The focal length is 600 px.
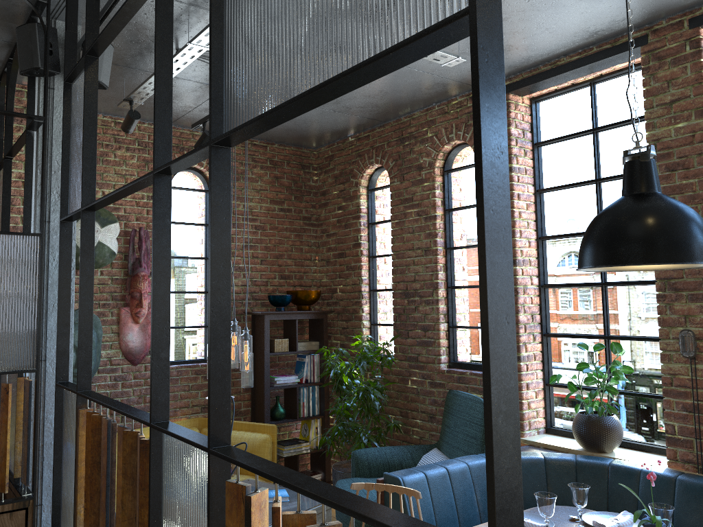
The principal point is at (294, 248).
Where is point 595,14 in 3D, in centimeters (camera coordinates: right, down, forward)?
(168, -130, 337)

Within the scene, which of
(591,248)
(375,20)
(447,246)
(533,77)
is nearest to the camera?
(375,20)

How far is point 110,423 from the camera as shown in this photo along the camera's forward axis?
1.91m

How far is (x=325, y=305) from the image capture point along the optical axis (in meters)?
5.95

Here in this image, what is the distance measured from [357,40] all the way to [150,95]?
348 cm

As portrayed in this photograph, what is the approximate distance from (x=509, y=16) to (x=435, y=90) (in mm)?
1186

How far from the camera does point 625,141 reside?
12.7ft

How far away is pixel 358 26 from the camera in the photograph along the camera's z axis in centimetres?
97

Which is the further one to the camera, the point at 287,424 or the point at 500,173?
the point at 287,424

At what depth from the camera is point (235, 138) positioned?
129cm

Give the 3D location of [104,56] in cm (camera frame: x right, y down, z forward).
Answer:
(-105, -105, 333)

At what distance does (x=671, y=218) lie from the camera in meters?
2.31

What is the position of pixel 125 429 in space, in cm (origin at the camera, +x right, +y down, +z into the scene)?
(-49, 53, 177)

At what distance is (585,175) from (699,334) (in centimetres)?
131

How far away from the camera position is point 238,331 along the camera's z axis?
12.0 ft

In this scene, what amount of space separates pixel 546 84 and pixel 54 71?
10.3 feet

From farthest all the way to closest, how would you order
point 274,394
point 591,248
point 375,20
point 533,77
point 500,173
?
point 274,394 > point 533,77 > point 591,248 > point 375,20 > point 500,173

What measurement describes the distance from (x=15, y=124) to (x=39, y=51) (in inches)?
52.6

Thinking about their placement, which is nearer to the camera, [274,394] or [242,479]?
[242,479]

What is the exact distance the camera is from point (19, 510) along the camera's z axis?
9.29 feet

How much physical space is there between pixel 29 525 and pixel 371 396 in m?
2.55

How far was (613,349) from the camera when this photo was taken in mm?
3762

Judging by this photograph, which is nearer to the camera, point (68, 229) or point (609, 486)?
point (68, 229)
